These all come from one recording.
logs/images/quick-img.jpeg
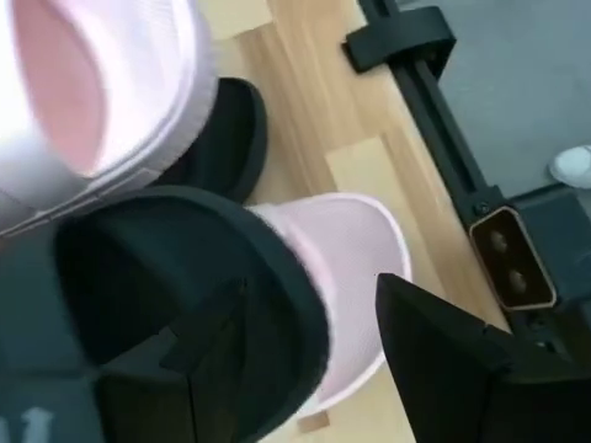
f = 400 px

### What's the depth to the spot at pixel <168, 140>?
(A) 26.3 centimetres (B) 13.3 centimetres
B

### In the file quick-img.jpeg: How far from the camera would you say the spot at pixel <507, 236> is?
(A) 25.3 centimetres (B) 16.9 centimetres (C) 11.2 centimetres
B

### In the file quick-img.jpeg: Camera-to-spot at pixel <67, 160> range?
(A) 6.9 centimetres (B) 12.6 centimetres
B

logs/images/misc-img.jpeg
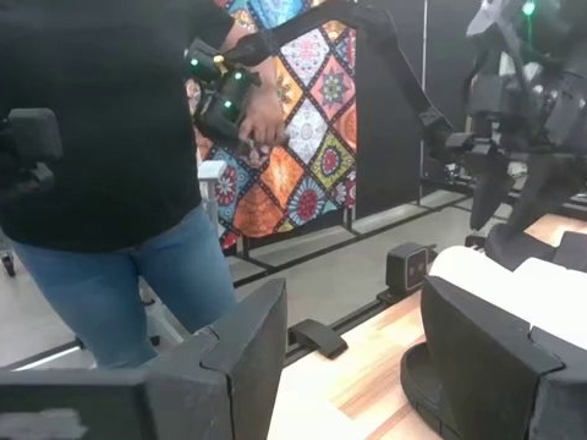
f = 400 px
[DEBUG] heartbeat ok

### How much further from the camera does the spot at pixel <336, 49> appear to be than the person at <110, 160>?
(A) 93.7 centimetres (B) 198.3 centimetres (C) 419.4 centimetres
B

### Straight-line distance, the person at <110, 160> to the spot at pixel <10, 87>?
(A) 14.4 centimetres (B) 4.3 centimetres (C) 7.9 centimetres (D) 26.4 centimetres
A

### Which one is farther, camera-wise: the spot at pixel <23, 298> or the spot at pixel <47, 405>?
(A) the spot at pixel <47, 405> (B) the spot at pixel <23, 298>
B

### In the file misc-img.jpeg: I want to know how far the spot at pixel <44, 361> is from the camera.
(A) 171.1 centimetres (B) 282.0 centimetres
A

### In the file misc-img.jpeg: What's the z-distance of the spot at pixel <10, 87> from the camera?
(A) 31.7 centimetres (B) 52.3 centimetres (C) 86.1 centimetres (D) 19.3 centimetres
B

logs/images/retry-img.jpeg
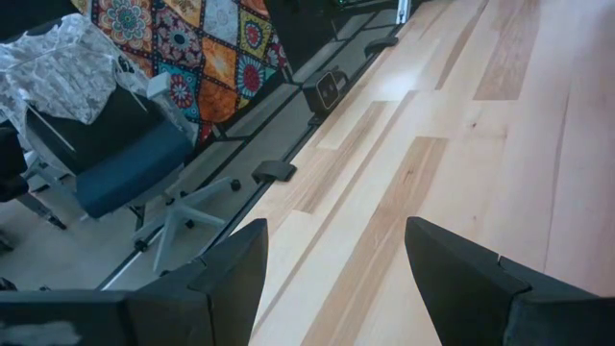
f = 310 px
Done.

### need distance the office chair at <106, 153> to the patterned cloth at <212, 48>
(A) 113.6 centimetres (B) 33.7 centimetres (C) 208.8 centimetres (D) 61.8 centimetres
A

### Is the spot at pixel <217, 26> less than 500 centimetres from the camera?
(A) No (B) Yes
B

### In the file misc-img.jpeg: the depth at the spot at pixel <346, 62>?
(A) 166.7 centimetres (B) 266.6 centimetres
B

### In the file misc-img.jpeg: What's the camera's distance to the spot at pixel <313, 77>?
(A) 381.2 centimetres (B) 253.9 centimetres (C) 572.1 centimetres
B

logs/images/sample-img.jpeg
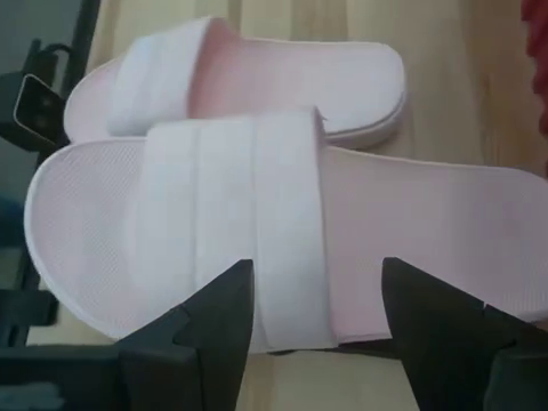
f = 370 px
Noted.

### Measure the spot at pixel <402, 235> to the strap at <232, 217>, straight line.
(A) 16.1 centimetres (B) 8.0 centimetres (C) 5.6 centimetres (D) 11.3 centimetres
B

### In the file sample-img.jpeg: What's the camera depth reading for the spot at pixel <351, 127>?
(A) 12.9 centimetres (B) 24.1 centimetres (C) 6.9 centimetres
B

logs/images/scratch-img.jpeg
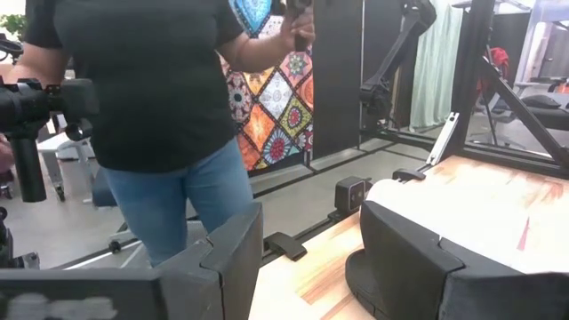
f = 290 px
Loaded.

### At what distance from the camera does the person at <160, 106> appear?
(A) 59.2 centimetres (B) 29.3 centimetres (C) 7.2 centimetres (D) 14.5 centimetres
A

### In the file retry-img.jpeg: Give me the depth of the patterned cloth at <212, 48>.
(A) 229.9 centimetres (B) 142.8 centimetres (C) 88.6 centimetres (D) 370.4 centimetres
A

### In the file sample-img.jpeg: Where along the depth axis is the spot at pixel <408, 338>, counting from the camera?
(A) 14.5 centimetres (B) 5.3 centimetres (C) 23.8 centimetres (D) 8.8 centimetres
D

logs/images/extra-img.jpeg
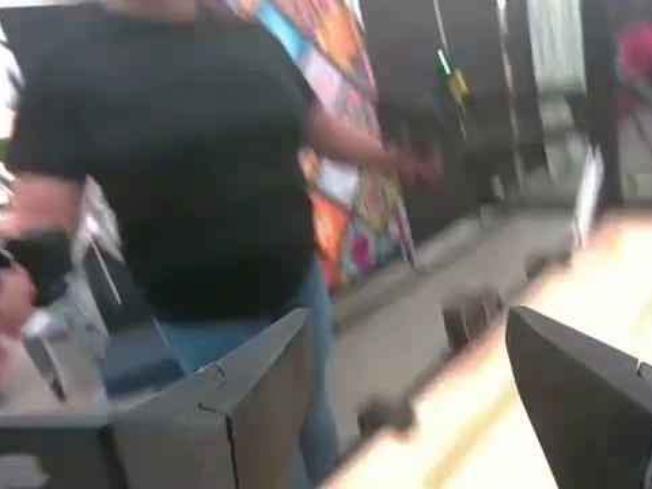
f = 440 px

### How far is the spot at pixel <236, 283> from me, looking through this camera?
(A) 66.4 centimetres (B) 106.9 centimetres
A

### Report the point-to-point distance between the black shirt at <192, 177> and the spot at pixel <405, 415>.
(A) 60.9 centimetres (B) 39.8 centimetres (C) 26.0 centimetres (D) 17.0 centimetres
B

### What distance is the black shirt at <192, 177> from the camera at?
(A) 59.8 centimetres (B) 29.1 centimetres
A

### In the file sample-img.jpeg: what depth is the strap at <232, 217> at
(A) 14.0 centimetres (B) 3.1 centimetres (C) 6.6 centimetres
A

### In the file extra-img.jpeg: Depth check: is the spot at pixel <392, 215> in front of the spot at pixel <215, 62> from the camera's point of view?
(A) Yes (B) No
B

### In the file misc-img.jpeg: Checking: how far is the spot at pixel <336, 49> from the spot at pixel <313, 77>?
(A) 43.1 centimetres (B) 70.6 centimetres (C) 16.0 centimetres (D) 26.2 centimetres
D

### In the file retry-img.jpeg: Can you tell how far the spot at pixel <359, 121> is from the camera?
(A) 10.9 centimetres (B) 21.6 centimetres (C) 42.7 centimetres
C

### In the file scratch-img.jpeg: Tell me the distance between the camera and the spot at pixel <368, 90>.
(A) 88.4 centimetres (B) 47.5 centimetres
A

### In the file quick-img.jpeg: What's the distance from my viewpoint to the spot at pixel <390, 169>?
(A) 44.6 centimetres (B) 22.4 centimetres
B

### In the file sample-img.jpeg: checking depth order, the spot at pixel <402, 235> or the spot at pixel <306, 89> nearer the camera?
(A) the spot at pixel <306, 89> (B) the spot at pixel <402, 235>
B

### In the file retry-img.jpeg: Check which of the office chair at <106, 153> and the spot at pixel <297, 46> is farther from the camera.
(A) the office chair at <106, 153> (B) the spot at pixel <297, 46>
B

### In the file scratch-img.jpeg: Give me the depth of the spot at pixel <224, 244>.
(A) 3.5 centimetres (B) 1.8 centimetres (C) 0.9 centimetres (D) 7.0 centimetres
D

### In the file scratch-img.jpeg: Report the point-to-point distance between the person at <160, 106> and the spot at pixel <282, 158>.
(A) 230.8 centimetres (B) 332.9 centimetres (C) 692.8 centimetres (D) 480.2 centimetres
A

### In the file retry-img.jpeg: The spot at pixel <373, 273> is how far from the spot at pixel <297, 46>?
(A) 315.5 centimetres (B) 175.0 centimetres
A

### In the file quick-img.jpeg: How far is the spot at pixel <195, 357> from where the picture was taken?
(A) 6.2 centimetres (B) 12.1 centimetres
A

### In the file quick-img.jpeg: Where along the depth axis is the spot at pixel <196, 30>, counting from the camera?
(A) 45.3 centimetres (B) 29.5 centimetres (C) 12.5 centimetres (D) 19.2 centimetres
C

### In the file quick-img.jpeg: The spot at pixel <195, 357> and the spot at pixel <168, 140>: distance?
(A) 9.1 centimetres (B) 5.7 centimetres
A

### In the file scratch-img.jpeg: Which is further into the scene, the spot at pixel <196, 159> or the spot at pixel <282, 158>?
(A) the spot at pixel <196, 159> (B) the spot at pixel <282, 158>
B

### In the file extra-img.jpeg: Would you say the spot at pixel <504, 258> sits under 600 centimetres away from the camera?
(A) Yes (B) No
A

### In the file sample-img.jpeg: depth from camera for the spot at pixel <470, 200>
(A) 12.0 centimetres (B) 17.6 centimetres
B

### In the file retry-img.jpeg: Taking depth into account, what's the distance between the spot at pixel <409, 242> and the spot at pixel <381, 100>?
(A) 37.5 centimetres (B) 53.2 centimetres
A

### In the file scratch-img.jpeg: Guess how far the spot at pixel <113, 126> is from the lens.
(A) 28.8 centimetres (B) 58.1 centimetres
B

